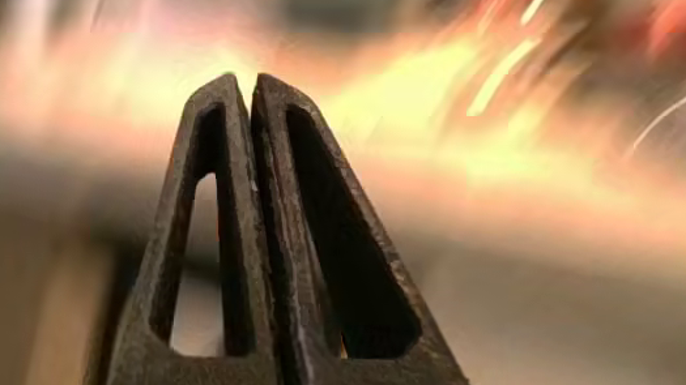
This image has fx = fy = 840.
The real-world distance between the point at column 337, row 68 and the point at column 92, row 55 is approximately 9.4 inches.
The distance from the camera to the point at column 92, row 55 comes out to 30.9 inches.
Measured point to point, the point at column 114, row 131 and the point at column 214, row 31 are 9.4 inches apart.
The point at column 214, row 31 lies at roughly 30.8 inches from the camera.
